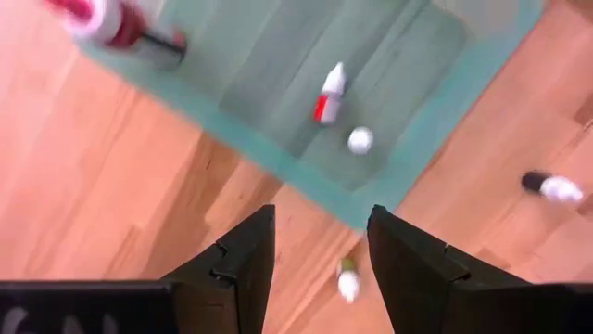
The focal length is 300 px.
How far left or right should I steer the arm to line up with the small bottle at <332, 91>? 1.6 cm to the right
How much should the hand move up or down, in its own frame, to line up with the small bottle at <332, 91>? 3.3 cm up
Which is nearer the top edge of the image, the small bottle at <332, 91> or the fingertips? the small bottle at <332, 91>
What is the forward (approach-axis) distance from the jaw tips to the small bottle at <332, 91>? 14.8 cm
